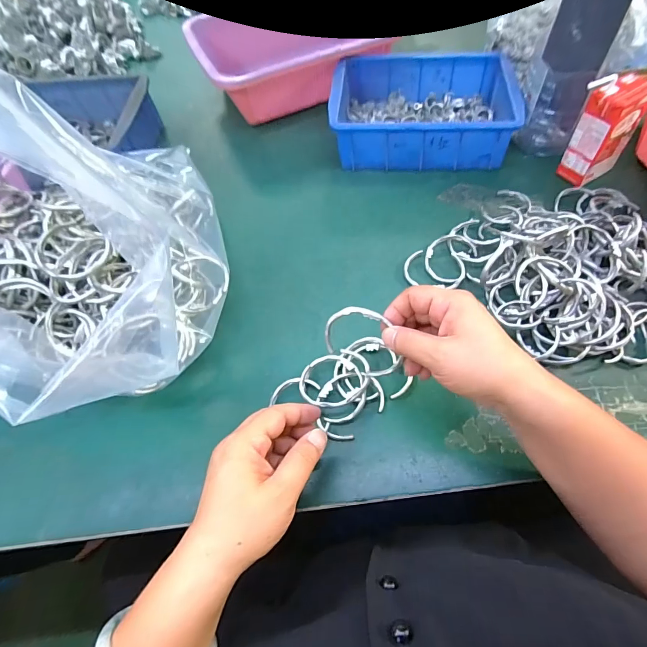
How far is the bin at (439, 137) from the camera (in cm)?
51.9
